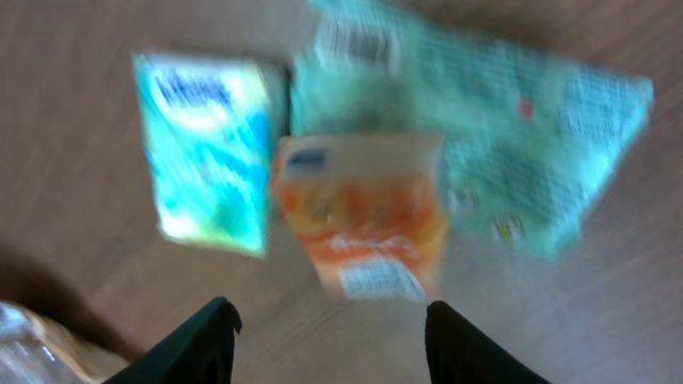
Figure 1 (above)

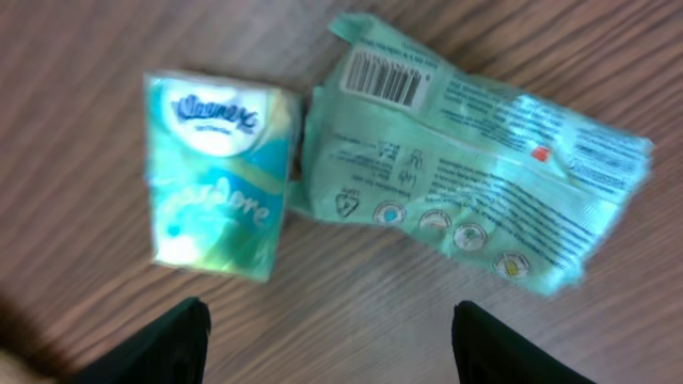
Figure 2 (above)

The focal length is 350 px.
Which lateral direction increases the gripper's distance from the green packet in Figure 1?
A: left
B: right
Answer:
A
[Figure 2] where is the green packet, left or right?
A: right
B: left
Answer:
A
